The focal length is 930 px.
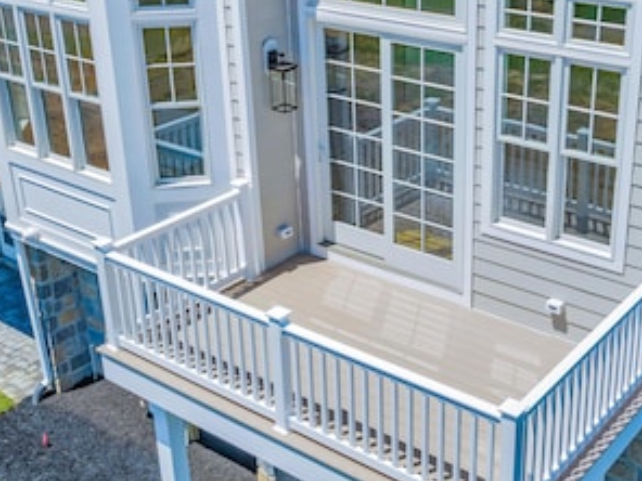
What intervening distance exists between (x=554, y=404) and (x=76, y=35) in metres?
5.39

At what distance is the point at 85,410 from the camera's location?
11.4 meters

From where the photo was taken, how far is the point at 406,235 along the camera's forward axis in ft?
26.9

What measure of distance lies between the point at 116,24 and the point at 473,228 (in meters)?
3.49

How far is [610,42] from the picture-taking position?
20.4ft

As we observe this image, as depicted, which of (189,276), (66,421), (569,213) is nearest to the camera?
(569,213)

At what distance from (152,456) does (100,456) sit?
568 millimetres

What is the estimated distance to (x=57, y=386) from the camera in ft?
38.5

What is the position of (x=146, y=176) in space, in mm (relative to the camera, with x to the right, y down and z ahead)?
(-1582, -593, 8766)

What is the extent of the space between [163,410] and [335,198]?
243cm

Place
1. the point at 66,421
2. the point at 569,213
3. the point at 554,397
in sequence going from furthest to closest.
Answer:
the point at 66,421
the point at 569,213
the point at 554,397

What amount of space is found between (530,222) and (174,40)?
11.4 ft

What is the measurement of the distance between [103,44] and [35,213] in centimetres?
269

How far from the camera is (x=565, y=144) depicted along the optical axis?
22.2 feet

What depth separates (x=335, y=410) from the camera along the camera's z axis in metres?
6.52

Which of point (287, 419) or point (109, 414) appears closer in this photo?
point (287, 419)

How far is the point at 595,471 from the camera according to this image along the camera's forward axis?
6303mm

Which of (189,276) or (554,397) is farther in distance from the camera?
(189,276)

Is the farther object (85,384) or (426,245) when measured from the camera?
(85,384)

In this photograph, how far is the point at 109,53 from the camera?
8186 millimetres

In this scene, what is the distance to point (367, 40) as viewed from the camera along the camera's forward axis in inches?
304

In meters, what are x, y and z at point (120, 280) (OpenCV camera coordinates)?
(-1.57, 0.31, 7.66)

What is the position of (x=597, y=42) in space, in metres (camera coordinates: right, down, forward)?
(1.92, -1.38, 6.28)
